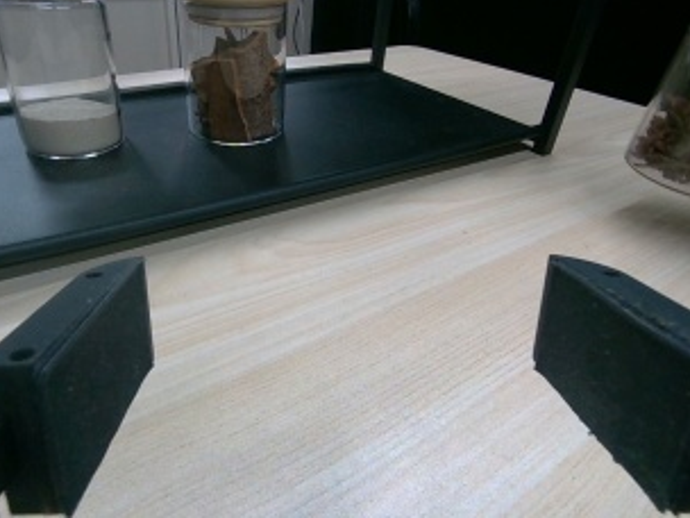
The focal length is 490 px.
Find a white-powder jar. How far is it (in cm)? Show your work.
Position in the image: (55, 69)
Edge pixels: (7, 71), (109, 51)
Apparent span = √((109 − 7)² + (71 − 51)²) = 104 px
Actual span ≈ 5.3 cm
Distance = focal length × actual span / apparent span = 490 × 5.3 / 104 = 25.0 cm
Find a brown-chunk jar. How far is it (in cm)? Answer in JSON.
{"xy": [234, 67], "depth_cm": 28.6}
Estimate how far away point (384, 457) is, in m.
0.14
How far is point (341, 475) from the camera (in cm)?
13.9
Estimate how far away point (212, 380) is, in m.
0.17
